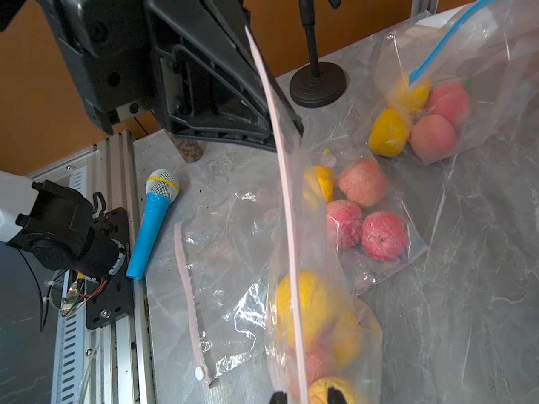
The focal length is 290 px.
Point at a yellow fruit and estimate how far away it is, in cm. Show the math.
Position in the image: (390, 129)
Edges: (373, 126), (407, 140)
Span in pixels = sqrt((407 - 373)**2 + (140 - 126)**2) = 37 px
Real span ~ 5.5 cm
Depth = focal length * real span / span in pixels = 290 * 5.5 / 37 = 43.1 cm
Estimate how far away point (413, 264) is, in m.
0.386
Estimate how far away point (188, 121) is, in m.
0.158
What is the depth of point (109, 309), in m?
0.429
